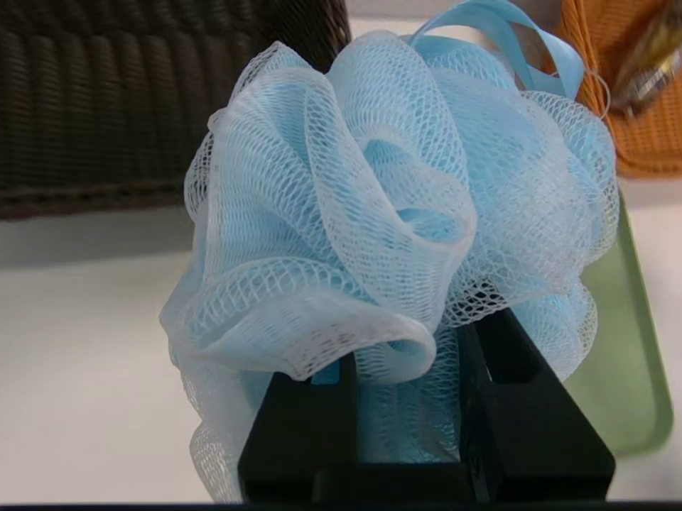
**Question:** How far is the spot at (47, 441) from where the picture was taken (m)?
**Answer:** 0.319 m, roughly.

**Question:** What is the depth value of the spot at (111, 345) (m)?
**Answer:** Approximately 0.339 m.

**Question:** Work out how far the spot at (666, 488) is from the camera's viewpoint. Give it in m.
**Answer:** 0.409 m or so.

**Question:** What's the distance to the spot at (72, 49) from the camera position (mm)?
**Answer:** Looks like 364 mm.

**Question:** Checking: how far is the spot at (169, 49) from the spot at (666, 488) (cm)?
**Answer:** Around 58.9 cm.

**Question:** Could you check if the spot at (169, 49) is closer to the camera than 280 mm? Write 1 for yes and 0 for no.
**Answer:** 0

